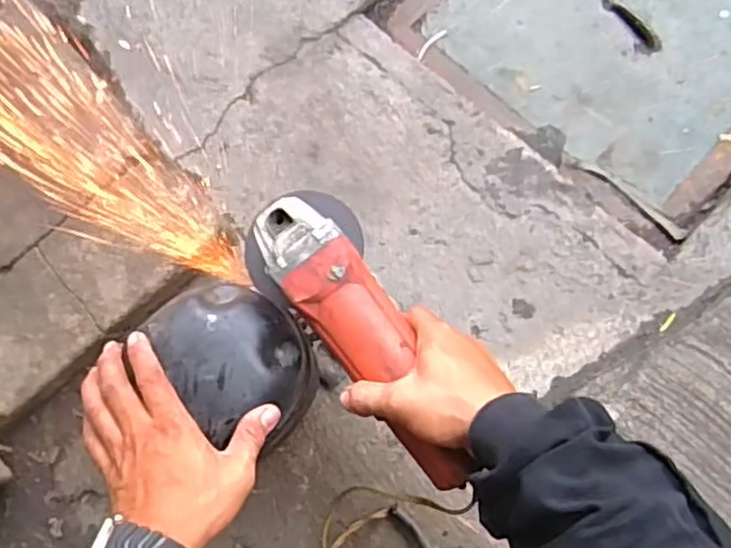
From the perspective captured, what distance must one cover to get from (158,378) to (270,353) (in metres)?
0.09

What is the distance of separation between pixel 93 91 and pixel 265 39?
1.061 feet

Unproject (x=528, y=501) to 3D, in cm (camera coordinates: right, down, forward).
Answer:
(9.3, 13.0, 38.6)

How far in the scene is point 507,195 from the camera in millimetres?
890

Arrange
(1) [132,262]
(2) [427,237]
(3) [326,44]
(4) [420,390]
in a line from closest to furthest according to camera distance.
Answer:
(4) [420,390]
(1) [132,262]
(2) [427,237]
(3) [326,44]

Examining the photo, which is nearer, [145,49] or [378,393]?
[378,393]

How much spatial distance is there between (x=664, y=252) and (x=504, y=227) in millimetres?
205

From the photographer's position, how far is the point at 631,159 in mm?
955

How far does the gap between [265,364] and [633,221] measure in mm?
592

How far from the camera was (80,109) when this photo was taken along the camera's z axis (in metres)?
0.70

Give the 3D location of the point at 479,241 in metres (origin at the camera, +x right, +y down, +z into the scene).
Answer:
(0.142, -0.038, 0.875)

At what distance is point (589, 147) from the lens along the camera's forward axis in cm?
96.8

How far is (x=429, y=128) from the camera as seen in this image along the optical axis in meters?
0.92

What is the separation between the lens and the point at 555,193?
896mm

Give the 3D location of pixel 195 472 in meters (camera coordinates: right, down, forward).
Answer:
(-0.119, 0.139, 0.475)

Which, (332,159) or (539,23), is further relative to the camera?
(539,23)

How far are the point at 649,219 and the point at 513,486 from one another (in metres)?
0.63

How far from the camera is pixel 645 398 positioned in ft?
2.52

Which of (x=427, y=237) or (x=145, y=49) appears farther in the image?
(x=145, y=49)

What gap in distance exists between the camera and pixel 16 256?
2.323ft

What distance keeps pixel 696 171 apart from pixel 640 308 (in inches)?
9.18

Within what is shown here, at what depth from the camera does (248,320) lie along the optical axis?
552 millimetres

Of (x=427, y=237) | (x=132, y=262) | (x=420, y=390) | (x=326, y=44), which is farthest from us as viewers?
(x=326, y=44)
